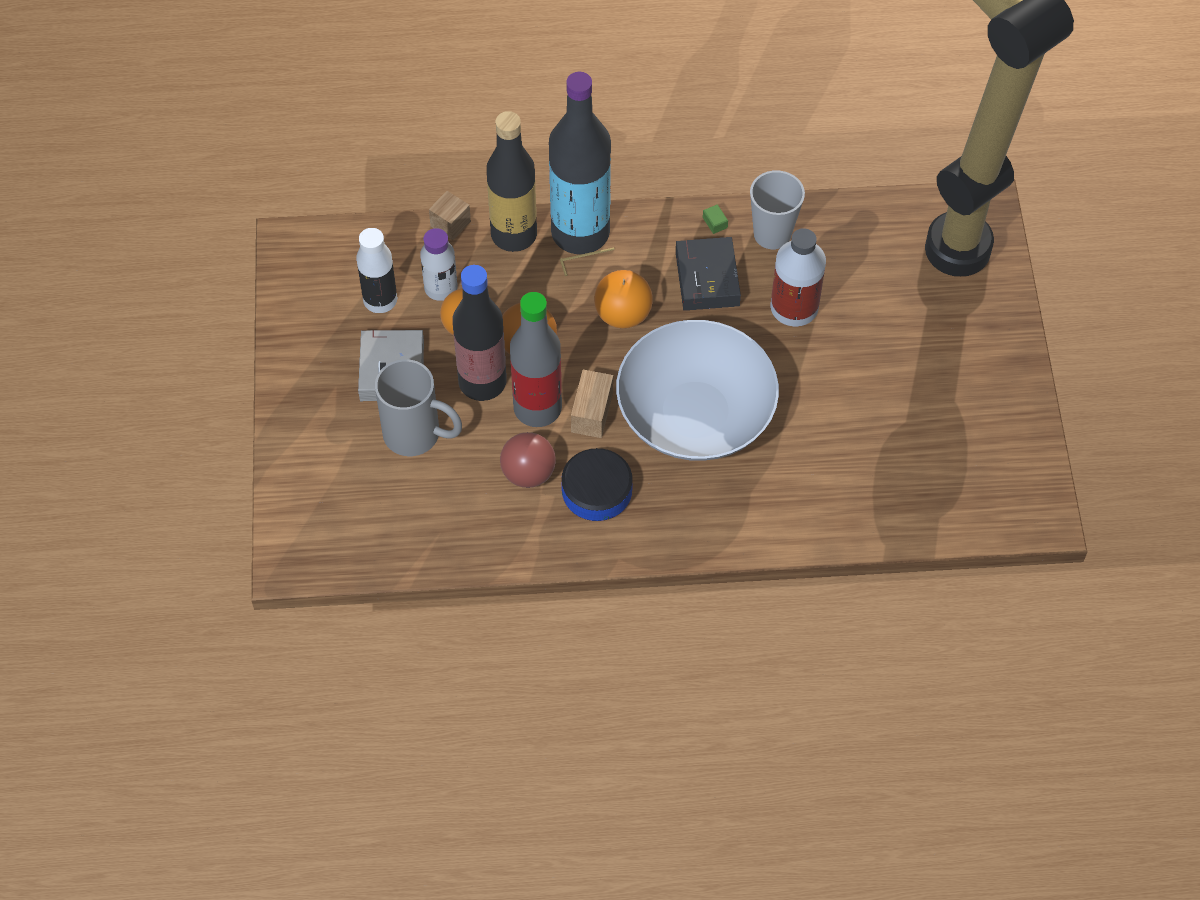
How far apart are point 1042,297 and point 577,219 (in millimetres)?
1171

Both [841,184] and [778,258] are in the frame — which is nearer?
[778,258]

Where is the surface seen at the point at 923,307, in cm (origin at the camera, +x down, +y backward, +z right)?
(-18.0, -284.6, 41.0)

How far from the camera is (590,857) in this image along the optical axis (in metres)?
3.23

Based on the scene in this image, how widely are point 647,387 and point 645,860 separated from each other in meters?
0.81

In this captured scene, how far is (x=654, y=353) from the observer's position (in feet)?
9.11

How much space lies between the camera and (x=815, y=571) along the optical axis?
267.4 cm

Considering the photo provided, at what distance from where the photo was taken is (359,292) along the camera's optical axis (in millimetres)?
2855

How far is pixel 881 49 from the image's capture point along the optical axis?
3.97 metres

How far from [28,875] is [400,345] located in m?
1.03

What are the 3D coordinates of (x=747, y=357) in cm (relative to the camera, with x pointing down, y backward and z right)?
(-11.4, -276.9, 18.2)

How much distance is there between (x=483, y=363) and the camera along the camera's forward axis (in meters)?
2.70

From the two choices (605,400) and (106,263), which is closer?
(605,400)

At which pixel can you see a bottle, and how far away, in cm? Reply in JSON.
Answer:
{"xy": [535, 365], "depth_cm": 263.6}

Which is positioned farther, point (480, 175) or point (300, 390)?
point (480, 175)

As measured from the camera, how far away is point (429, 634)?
134.03 inches

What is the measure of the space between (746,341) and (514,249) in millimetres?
338

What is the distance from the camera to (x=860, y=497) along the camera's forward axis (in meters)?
2.71
